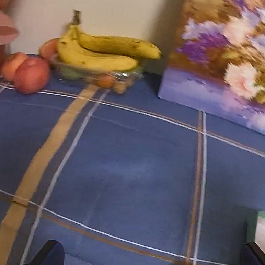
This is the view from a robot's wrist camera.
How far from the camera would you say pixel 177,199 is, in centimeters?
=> 26.1 cm
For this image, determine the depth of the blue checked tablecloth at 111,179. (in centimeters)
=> 27.1 cm
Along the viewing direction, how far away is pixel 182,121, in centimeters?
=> 37.5 cm
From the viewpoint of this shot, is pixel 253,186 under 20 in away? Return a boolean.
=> True
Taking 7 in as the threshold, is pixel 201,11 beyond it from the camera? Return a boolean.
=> True
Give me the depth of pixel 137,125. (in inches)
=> 13.7 in
